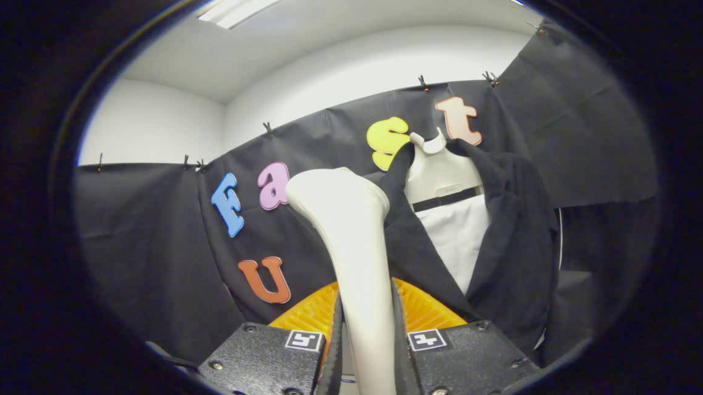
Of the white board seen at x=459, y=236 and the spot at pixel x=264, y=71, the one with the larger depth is the spot at pixel x=264, y=71.
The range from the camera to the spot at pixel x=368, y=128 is 795 millimetres.
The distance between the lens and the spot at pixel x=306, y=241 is 822 millimetres.
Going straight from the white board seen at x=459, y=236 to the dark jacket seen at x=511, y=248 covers 96 millimetres.
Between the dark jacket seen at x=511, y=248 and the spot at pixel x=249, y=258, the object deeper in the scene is the spot at pixel x=249, y=258.
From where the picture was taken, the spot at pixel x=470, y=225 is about 273 millimetres away.
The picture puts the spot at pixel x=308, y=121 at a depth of 881 millimetres.
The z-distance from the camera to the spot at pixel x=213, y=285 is 807 millimetres.
